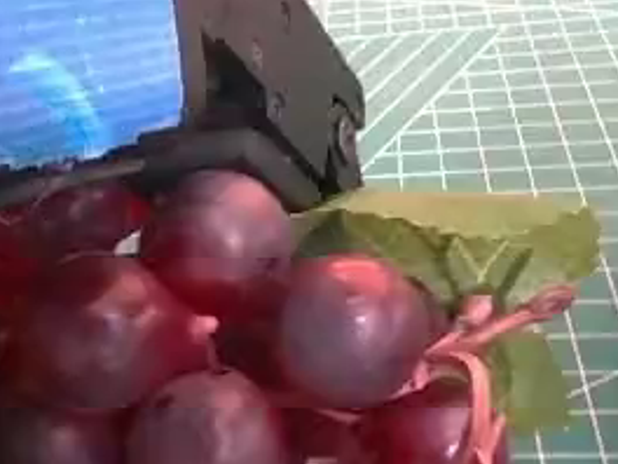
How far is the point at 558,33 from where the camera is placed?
302 mm

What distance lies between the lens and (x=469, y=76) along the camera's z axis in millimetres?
282

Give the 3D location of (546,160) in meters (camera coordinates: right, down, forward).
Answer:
(0.057, -0.017, 0.239)

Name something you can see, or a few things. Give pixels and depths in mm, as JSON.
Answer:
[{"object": "grapes", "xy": [200, 392], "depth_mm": 100}]

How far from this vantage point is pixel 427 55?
11.65 inches

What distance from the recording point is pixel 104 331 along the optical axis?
0.322 feet

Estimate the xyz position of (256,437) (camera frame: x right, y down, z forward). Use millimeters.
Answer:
(-6, 22, 98)

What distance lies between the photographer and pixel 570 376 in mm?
176

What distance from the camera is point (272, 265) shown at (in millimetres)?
112

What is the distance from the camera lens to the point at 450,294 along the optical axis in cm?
12.6

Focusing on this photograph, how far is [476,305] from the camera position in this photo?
125 millimetres
